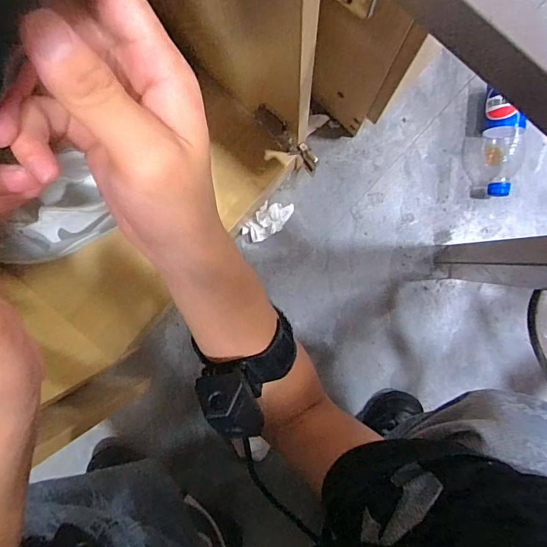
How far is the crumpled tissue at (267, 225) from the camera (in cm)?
65.1
